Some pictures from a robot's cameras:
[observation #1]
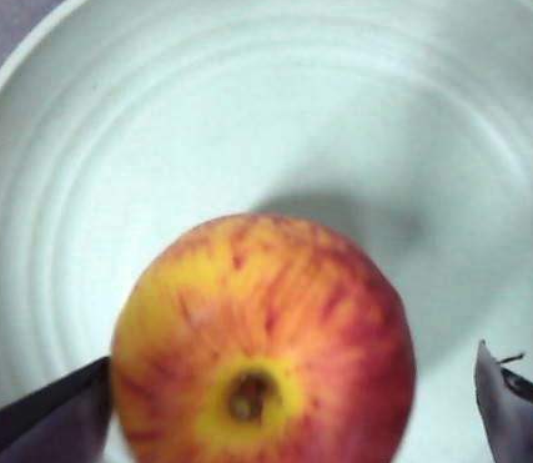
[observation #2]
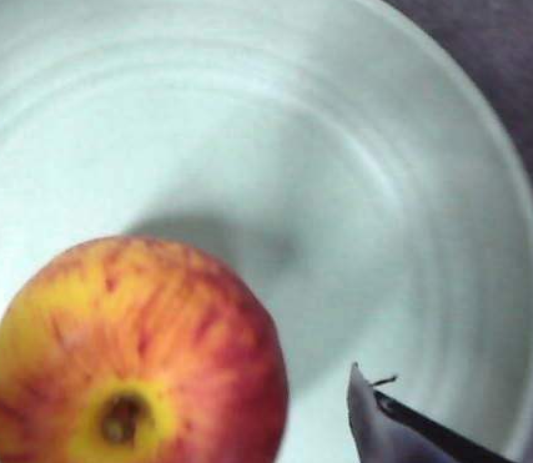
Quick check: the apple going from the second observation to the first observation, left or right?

right

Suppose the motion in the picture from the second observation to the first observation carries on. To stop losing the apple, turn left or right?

right

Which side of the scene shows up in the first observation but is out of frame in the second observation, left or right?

left

